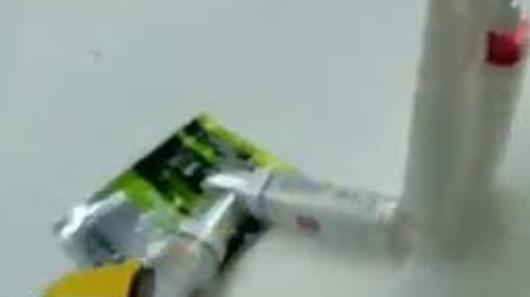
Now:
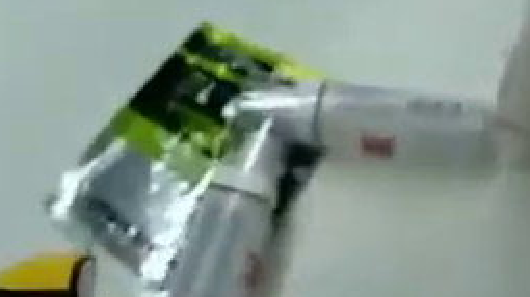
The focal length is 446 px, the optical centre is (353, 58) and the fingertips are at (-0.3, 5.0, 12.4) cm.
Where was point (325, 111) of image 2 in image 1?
[270, 192]
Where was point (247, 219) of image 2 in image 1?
[200, 261]
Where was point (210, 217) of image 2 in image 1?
[172, 254]
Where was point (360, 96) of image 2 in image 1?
[301, 185]
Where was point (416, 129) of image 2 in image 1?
[336, 215]
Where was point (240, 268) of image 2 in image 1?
[186, 295]
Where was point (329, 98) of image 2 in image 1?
[275, 183]
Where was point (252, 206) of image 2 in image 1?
[205, 253]
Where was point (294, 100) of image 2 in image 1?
[248, 181]
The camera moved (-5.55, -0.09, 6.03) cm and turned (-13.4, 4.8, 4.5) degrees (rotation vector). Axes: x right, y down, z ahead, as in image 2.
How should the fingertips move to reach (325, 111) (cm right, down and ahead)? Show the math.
In image 1: (270, 192)
Lens distortion: small
Without the rotation = (270, 192) rotated by (13.4, -4.8, -4.5) degrees = (242, 93)
Parallax in x = 242 − 325 = -83 px
Pixels from centre = 242 − 353 = -111 px
Depth = (focal length × move right − pixels from centre × move ahead) ÷ parallax = (446 × (-5.55) − (-111) × 6.03) ÷ (-83) = (-2475.3 − (-669.33)) ÷ (-83) = -1805.97 ÷ (-83) = 21.8 cm
Right of the camera = (x − centre x) × depth ÷ focal length = (325 − 353) × 21.8 ÷ 446 = -1.4 cm
Down from the camera = (y − centre y) × depth ÷ focal length = (111 − 58) × 21.8 ÷ 446 = 2.6 cm
From the fingertips = (right, down, depth) − fingertips = (-1.4, 2.6, 21.8) − (-0.3, 5.0, 12.4) = (-1.1, -2.4, 9.4) cm
Between the fingers? no
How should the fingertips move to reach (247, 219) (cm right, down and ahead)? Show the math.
In image 1: (200, 261)
Lens distortion: too large to triangulate
Estimated depth ≈ 17.0 cm
Right of the camera ≈ -4.4 cm
Down from the camera ≈ 6.6 cm
From the fingertips = (right, down, depth) − fingertips = (-4.4, 6.6, 17.0) − (-0.3, 5.0, 12.4) = (-4.1, 1.6, 4.6) cm
Between the fingers? no
